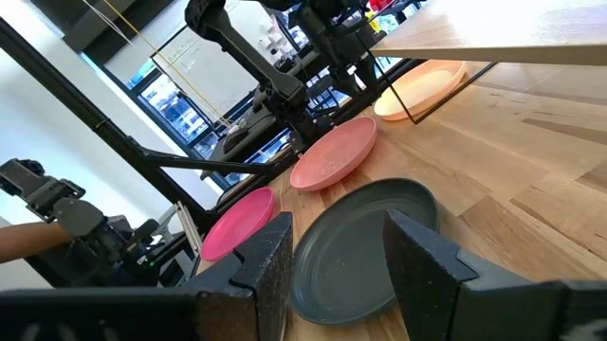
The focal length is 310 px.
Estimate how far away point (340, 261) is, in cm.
36.6
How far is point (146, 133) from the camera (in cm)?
309.0
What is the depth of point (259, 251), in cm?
7.4
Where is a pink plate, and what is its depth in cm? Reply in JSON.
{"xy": [340, 151], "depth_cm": 64.0}
